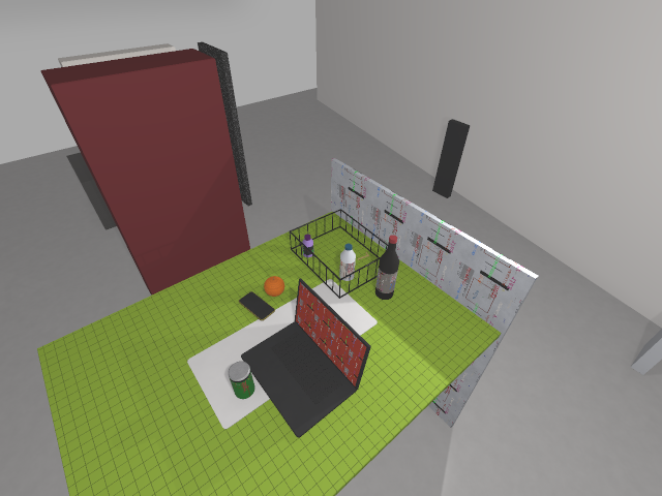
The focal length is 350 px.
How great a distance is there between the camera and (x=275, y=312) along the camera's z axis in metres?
1.390

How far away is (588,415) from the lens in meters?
1.942

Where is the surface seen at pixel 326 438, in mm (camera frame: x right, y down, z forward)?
(-14, 564, 1045)

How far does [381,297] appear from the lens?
1.444 m

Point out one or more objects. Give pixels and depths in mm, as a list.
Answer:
- can (241, 379): 1052 mm
- phone (257, 306): 1402 mm
- bottle (388, 271): 1340 mm
- laptop (309, 363): 1212 mm

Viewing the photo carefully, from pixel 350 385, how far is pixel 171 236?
1572 millimetres

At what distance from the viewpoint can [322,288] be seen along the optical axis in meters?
1.487

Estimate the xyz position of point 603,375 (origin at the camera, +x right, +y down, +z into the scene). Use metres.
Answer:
(1.637, 0.767, 2.123)

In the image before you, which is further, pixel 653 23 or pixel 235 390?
pixel 653 23

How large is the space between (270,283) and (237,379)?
17.32 inches

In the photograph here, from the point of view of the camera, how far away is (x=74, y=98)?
1541mm

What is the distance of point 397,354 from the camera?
1.258 meters

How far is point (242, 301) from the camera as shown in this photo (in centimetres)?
142.1

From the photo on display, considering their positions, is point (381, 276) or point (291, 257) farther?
point (291, 257)

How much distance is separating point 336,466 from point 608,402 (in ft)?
6.143

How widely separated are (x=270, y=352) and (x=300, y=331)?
0.135m

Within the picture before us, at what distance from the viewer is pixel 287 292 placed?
147.2 centimetres

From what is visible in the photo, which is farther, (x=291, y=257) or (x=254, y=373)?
(x=291, y=257)
